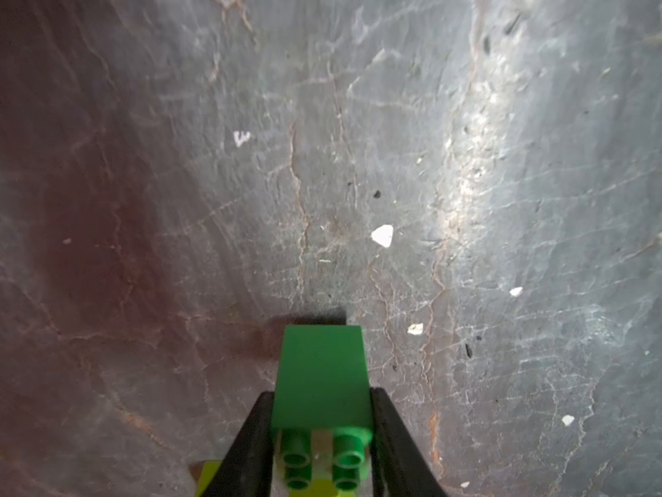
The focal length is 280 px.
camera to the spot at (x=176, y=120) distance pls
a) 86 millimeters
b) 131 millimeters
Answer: a
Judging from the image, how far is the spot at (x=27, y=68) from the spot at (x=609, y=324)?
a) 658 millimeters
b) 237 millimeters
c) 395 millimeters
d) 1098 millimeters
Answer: b
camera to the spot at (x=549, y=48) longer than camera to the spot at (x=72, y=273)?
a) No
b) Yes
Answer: a
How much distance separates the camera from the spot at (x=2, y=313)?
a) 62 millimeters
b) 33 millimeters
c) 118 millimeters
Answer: c
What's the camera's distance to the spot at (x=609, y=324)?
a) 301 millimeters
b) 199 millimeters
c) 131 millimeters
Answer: c
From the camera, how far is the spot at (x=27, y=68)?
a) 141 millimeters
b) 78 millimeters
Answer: b
